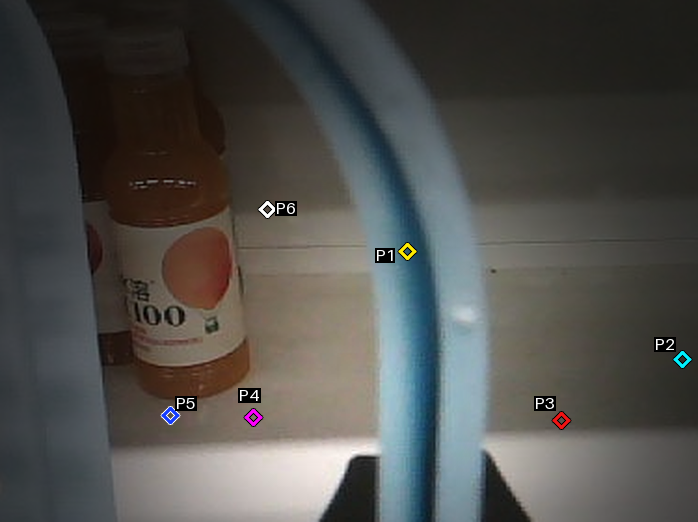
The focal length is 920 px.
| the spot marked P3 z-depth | 48.7 centimeters |
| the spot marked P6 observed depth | 65.8 centimeters |
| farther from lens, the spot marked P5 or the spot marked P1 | The spot marked P5 |
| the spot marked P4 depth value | 51.0 centimeters |
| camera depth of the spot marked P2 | 53.5 centimeters |
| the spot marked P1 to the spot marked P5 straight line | 45.6 centimeters |
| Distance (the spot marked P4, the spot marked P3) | 17.0 centimeters |
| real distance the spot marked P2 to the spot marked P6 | 30.3 centimeters |
